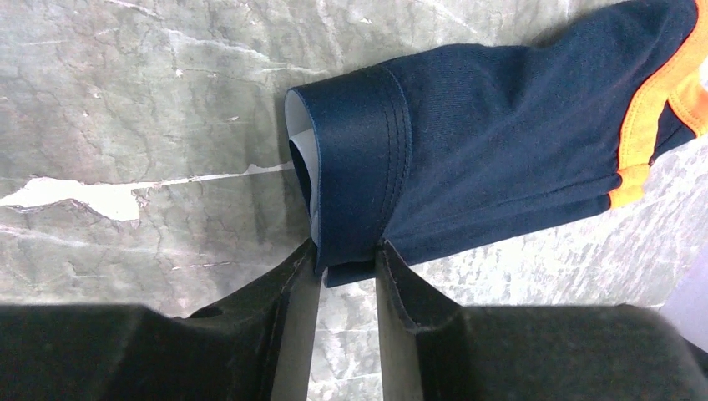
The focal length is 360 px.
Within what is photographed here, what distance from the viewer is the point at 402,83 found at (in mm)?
118

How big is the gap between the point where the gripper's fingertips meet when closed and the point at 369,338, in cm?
8.3

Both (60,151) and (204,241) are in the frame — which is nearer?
(60,151)

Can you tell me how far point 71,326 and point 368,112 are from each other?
0.090 meters

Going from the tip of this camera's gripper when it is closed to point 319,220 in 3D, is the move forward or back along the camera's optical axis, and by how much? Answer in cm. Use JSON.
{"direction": "back", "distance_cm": 3.2}

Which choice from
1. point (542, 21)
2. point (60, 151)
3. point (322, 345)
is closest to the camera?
point (60, 151)

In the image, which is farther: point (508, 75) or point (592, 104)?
point (592, 104)

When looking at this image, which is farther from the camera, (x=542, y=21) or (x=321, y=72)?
(x=542, y=21)

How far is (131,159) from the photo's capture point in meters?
0.105

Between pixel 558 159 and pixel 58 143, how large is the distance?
0.633 feet

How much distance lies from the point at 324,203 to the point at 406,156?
0.030 metres

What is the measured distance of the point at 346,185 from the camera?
4.46 inches

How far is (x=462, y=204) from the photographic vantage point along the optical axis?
16.1 cm

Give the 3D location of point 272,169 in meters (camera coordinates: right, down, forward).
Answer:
(-0.031, -0.010, 0.127)

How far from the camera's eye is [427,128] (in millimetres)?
123

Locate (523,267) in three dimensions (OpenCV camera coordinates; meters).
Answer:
(0.112, 0.048, 0.250)

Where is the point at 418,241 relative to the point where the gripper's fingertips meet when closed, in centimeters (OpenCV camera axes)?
(3.2, 0.1, 1.5)

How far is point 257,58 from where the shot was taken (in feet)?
0.352

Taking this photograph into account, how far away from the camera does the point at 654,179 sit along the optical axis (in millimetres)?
277

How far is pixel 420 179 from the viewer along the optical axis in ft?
0.438

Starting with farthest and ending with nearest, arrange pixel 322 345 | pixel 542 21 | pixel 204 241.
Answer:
1. pixel 322 345
2. pixel 542 21
3. pixel 204 241

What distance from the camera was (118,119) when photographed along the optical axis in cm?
9.9

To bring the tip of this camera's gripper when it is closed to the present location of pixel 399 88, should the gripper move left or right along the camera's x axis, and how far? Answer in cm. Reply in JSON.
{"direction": "right", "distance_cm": 1.8}

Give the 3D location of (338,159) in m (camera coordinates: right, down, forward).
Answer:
(-0.007, -0.012, 0.108)

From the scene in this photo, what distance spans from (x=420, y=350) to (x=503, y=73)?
0.122 metres

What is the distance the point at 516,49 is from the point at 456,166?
0.171 feet
